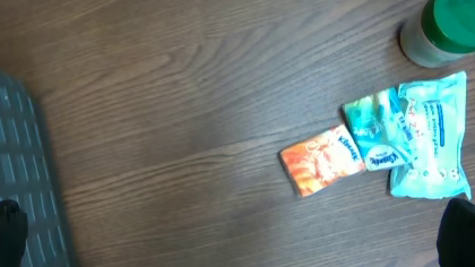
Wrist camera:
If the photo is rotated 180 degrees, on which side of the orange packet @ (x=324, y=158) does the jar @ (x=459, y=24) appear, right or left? Left.
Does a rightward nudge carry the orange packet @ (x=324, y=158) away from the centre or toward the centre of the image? Away from the centre.
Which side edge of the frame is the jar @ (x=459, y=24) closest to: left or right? Right.
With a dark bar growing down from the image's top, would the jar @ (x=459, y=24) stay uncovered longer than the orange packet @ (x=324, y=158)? No.
